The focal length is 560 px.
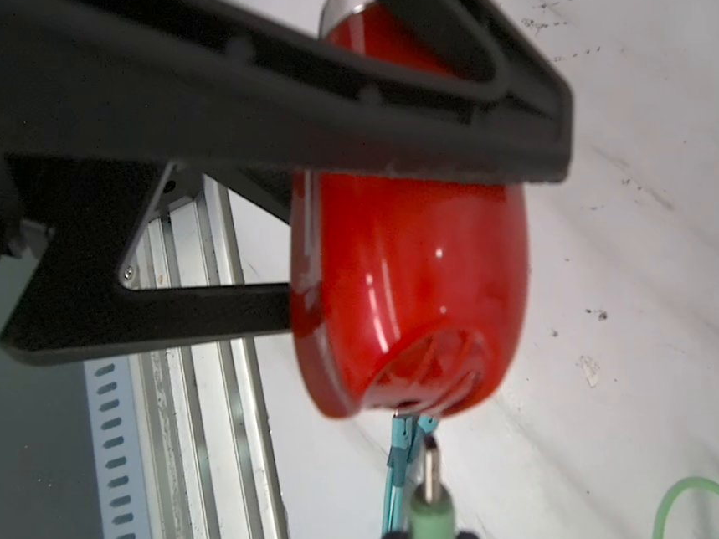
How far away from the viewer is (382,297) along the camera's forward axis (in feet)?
0.24

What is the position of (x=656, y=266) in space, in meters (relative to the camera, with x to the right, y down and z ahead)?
(0.134, -0.002, 0.238)

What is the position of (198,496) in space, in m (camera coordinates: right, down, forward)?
(-0.091, 0.124, 0.348)

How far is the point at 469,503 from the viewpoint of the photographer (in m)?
0.27

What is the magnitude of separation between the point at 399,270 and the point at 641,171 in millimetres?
216

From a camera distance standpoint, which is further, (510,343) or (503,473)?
(503,473)

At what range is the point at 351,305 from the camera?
7.8cm

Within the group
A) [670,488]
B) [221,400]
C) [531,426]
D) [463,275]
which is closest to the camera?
[463,275]

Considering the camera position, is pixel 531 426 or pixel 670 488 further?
pixel 531 426

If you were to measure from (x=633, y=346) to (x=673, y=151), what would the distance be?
8.5 centimetres

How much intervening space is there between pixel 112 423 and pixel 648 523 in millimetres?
320

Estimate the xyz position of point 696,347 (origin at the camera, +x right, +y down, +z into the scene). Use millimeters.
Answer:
(146, 31, 227)

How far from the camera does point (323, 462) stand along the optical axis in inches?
12.19

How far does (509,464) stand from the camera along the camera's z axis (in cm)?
26.1

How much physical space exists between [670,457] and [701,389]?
31mm

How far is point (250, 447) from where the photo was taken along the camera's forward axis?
1.095 ft

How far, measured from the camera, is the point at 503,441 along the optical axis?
0.866ft

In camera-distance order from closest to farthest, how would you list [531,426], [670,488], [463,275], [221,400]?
[463,275]
[670,488]
[531,426]
[221,400]

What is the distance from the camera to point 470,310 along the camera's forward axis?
0.07 m

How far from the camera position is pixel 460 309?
72mm

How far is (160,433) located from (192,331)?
0.908 ft

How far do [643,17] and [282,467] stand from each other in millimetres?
286
